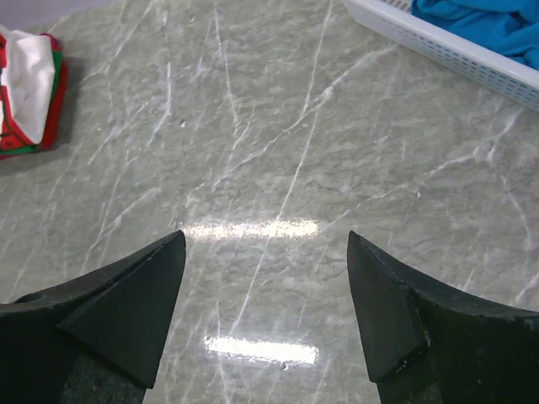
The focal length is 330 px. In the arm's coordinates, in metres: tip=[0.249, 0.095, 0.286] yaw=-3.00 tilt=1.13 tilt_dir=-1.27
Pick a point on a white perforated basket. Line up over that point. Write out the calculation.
White perforated basket: at (388, 17)
Where the gripper would land: (350, 264)
Gap right in the image ≈ 0.067 m
Gap up in the image ≈ 0.247 m
Image right, in the arm's axes = (cos(yaw), sin(yaw)) = (cos(-3.00), sin(-3.00)) = (-0.990, -0.141)
Image up, in the arm's axes = (-sin(yaw), cos(yaw)) = (0.141, -0.990)
Move = gap right × image right + gap up × image up = 0.067 × (-0.990, -0.141) + 0.247 × (0.141, -0.990) = (-0.032, -0.254) m
Goal = tip + move = (0.249, 0.095) + (-0.032, -0.254) = (0.217, -0.159) m
Distance to move = √((-0.032)² + (-0.254)²) = 0.256 m
Lined up already (within 0.02 m)? 0.256 ≥ 0.02, so no
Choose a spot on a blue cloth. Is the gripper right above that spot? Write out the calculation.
Blue cloth: at (502, 25)
Where the gripper would land: (350, 264)
Gap right in the image ≈ 0.174 m
Gap up in the image ≈ 0.232 m
Image right, in the arm's axes = (cos(yaw), sin(yaw)) = (cos(-3.00), sin(-3.00)) = (-0.990, -0.141)
Image up, in the arm's axes = (-sin(yaw), cos(yaw)) = (0.141, -0.990)
Move = gap right × image right + gap up × image up = 0.174 × (-0.990, -0.141) + 0.232 × (0.141, -0.990) = (-0.140, -0.254) m
Goal = tip + move = (0.249, 0.095) + (-0.140, -0.254) = (0.109, -0.159) m
Distance to move = √((-0.140)² + (-0.254)²) = 0.290 m
Lined up (within 0.02 m)? 0.290 ≥ 0.02, so no
